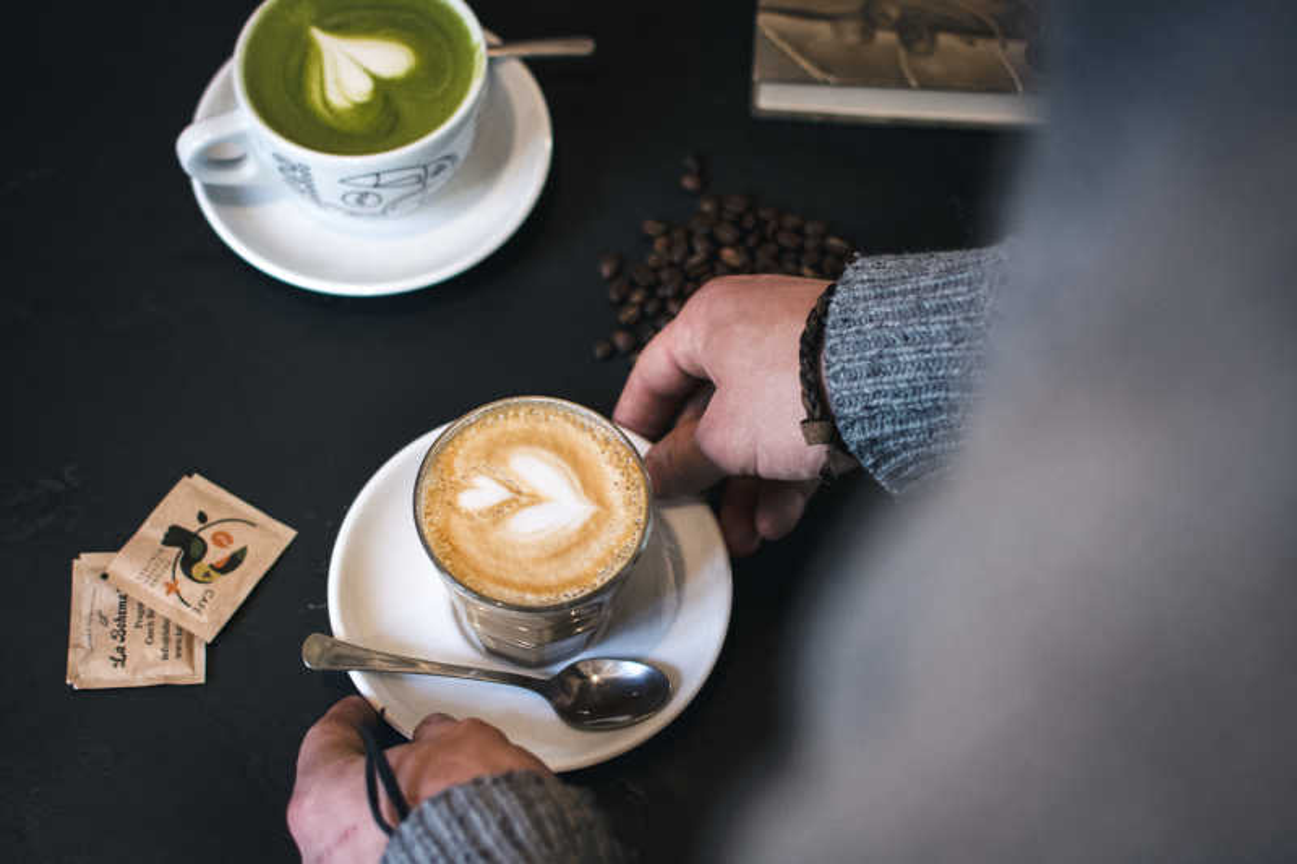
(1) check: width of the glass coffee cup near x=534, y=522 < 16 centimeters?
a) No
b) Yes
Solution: b
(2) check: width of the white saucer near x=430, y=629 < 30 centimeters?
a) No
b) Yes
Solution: b
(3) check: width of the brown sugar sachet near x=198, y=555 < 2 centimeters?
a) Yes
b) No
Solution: b
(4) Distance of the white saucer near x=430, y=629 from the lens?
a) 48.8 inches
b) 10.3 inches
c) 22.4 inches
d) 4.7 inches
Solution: c
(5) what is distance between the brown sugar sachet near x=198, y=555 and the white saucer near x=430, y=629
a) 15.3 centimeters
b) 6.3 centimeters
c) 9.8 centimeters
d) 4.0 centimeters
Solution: c
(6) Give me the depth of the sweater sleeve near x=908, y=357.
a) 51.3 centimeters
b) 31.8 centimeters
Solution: a
